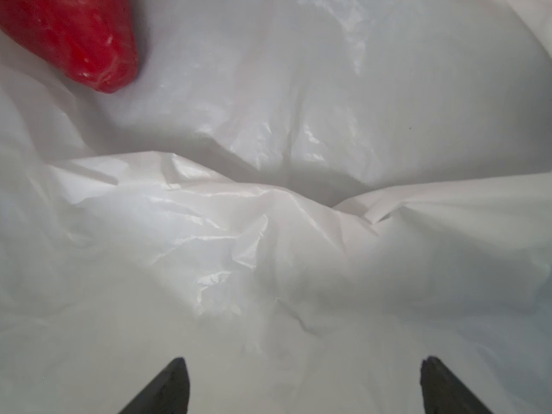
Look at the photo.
The lateral offset of the bag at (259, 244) from the gripper fingertips is 0.022 m to the left.
The move that takes the tool tip to the red fruit, in its own frame, is 0.098 m to the left, 0.104 m up and 0.079 m forward.
Along where the gripper points, the separation between its tips and the bag is 0.064 m.
